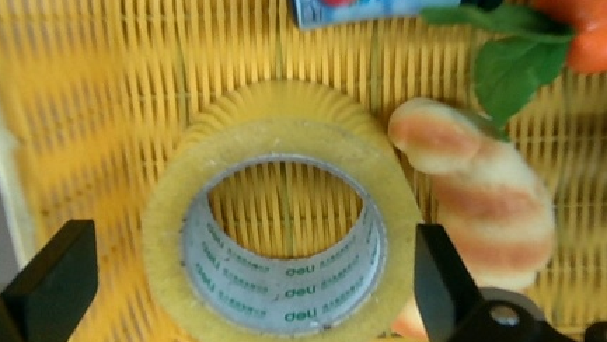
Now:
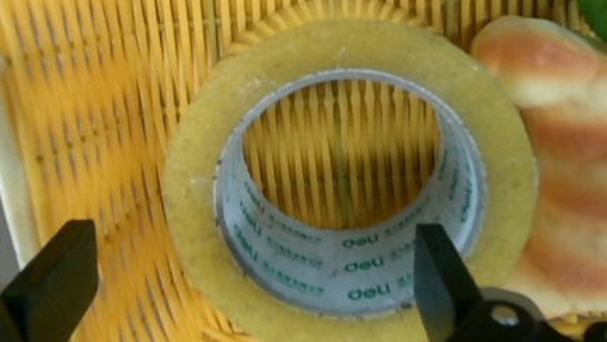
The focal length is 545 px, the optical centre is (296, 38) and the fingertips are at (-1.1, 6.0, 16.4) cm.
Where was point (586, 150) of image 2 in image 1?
[469, 210]
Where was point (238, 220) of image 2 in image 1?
[200, 259]
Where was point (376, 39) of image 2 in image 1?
[301, 133]
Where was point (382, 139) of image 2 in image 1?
[319, 189]
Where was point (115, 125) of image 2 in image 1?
[104, 178]
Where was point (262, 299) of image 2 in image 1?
[217, 321]
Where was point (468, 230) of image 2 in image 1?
[374, 271]
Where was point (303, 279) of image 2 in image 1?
[250, 304]
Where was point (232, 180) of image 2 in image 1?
[196, 227]
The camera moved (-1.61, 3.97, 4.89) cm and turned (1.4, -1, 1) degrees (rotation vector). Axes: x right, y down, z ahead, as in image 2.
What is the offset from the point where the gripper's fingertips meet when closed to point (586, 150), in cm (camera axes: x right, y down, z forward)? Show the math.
Same point in image 1: (469, 210)
Lens distortion: small
With the camera's turn undone = (469, 210) rotated by (-1.4, 1, -1) degrees = (484, 223)
Parallax in x = 484 - 586 = -102 px
Pixels from centre = 484 - 296 = 188 px
Depth = (focal length * move right - pixels from centre * move ahead) / parallax = (545 * (-1.61) - 188 * 4.89) / (-102) = (-877.45 - 919.32) / (-102) = -1796.77 / (-102) = 17.6 cm
Right of the camera: about 9.5 cm
Down from the camera: about 3.7 cm
From the fingertips = (right, down, depth) - fingertips = (9.5, 3.7, 17.6) - (-1.1, 6.0, 16.4) = (10.6, -2.3, 1.2) cm
Between the fingers? no
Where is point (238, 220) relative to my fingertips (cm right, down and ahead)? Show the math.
Same point in image 1: (200, 259)
Lens distortion: small
With the camera's turn undone = (200, 259) rotated by (-1.4, 1, -1) degrees = (213, 276)
Parallax in y = 276 - 220 = 56 px
Pixels from centre = 276 - 38 = 238 px
Depth = (focal length * move down - pixels from centre * move ahead) / parallax = (545 * 3.97 - 238 * 4.89) / 56 = (2163.65 - 1163.82) / 56 = 999.83 / 56 = 17.9 cm
Right of the camera = (x - centre x) * depth / focal length = (238 - 296) * 17.9 / 545 = -1.9 cm
Down from the camera = (y - centre y) * depth / focal length = (220 - 38) * 17.9 / 545 = 6.0 cm
From the fingertips = (right, down, depth) - fingertips = (-1.9, 6.0, 17.9) - (-1.1, 6.0, 16.4) = (-0.8, 0.0, 1.5) cm
Between the fingers? no
